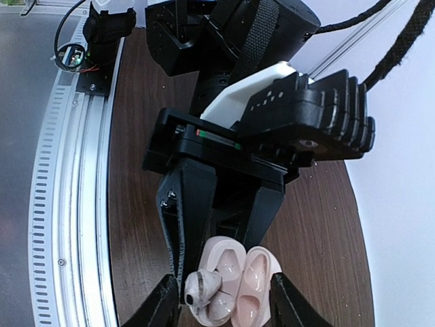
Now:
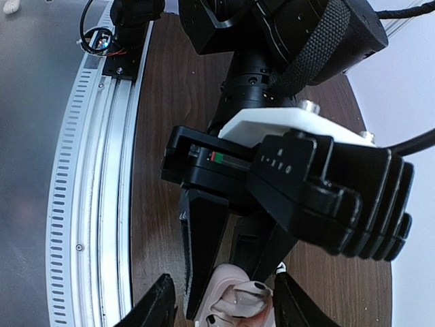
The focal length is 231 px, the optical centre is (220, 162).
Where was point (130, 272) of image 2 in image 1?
[112, 284]
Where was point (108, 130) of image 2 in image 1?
[83, 146]
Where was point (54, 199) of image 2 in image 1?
[34, 215]
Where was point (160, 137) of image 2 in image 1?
[133, 152]
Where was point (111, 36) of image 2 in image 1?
[83, 52]
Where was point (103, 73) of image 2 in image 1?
[77, 90]
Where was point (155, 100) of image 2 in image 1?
[127, 115]
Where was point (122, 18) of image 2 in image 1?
[95, 35]
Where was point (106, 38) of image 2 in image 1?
[79, 54]
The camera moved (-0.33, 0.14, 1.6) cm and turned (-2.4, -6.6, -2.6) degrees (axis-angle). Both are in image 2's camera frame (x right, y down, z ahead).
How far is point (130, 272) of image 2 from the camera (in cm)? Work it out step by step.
In image 1: (112, 284)
Lens distortion: too large to triangulate
Depth ~ 29.0 cm
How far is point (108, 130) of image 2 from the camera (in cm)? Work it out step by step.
In image 1: (83, 146)
Lens distortion: too large to triangulate
Depth ~ 34.7 cm
